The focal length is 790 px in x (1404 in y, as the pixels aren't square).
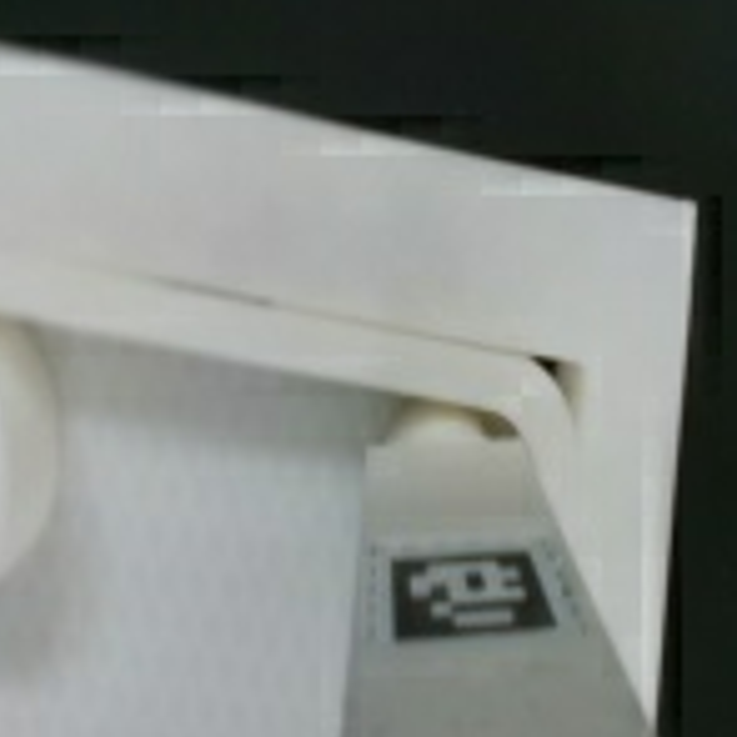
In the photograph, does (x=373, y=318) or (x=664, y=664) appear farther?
(x=664, y=664)

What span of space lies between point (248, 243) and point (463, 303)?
42mm

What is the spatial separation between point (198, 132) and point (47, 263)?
3.2 centimetres

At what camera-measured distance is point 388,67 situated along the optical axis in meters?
0.18

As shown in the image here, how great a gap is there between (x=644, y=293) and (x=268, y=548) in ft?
0.30

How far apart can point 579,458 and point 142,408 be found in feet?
0.32

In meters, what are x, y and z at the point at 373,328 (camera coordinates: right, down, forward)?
(0.001, -0.004, 0.158)

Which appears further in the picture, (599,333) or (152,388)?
(152,388)

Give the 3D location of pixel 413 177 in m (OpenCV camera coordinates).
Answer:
(0.009, -0.021, 0.155)

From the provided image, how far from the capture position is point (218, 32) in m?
0.18

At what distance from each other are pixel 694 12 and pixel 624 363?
0.183 ft

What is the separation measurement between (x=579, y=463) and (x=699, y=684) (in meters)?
0.06

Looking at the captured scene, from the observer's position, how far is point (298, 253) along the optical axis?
0.515 ft

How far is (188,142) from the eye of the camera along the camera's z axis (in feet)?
0.51

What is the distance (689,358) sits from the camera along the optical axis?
183 mm

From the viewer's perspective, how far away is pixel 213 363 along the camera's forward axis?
0.610 feet

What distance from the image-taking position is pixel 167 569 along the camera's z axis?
0.621 feet

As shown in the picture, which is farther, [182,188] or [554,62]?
[554,62]

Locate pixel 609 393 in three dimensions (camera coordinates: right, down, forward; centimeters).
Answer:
(4.9, 0.3, 15.6)

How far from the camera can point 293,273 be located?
157 millimetres

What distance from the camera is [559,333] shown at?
0.16 metres
